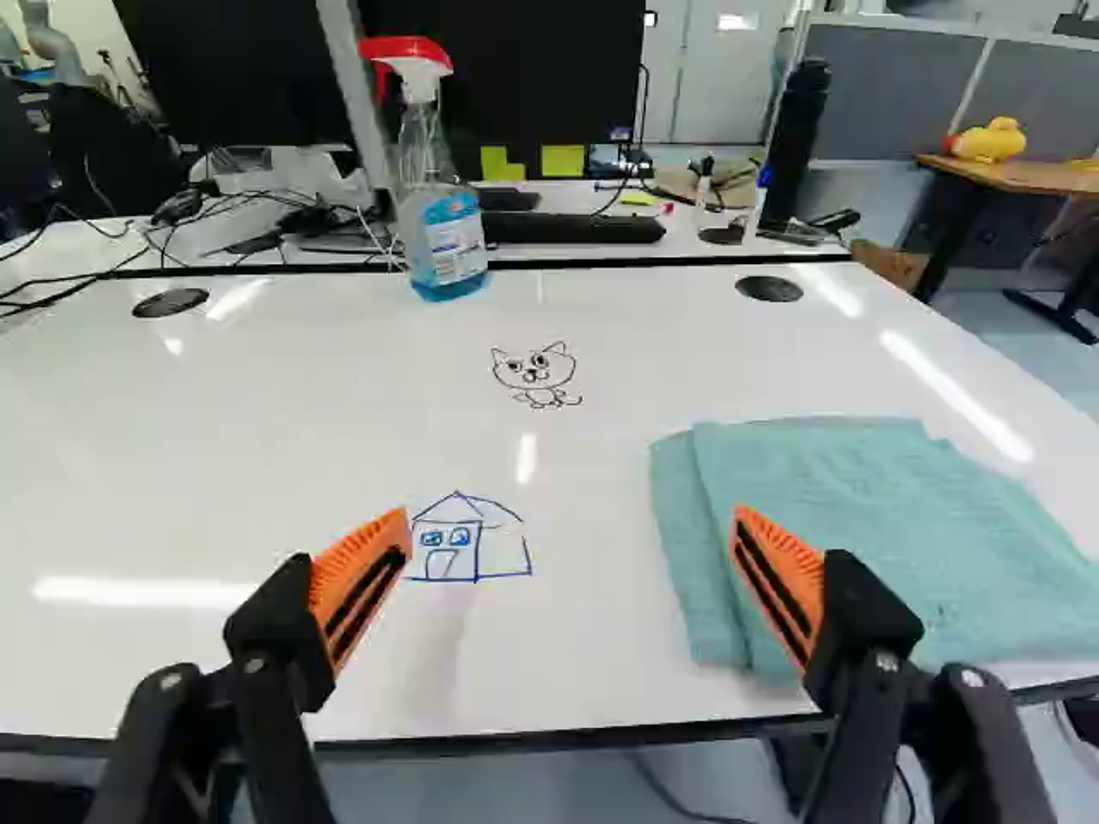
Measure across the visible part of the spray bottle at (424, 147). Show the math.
Actual size: about 27.3 cm
Endpoints: (401, 36), (457, 296)
Apparent size = sqrt((457 - 401)^2 + (296 - 36)^2) = 266 px
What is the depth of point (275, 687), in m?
0.098
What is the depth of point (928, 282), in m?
2.008
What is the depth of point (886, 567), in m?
0.235
